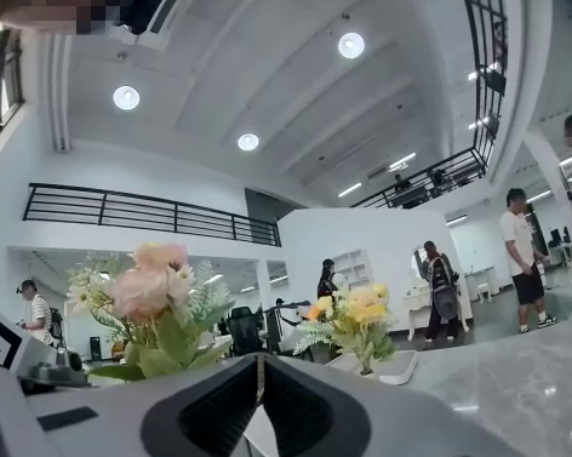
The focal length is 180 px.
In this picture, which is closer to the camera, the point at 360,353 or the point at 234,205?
the point at 360,353

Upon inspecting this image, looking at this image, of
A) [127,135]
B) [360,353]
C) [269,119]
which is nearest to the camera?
[360,353]

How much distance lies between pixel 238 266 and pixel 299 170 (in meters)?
3.559

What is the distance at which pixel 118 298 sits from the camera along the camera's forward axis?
11.7 cm

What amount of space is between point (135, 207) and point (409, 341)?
503.0 cm

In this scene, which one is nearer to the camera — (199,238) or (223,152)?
(199,238)

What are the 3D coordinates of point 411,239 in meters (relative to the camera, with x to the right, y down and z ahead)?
(2.305, 0.127, 3.091)

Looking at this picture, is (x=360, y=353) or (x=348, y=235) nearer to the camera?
(x=360, y=353)

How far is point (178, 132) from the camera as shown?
12.062 ft

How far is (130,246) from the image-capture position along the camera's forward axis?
7.422ft

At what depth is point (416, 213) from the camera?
3153 mm

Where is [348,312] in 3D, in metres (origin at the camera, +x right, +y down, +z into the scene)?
(0.123, 0.156, 0.321)

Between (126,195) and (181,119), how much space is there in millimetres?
2065

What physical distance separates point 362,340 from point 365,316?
0.049 m

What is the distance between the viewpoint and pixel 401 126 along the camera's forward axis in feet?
15.509

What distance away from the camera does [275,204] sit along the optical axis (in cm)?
544.1

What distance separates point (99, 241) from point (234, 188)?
10.231ft

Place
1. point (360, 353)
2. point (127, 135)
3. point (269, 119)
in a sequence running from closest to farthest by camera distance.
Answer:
point (360, 353), point (127, 135), point (269, 119)

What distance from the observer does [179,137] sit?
12.253ft

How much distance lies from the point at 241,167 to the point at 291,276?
310.3 cm

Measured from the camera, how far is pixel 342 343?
31.3 centimetres

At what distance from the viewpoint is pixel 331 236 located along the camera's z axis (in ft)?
13.024

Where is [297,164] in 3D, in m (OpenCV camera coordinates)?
(0.361, -1.941, 5.550)
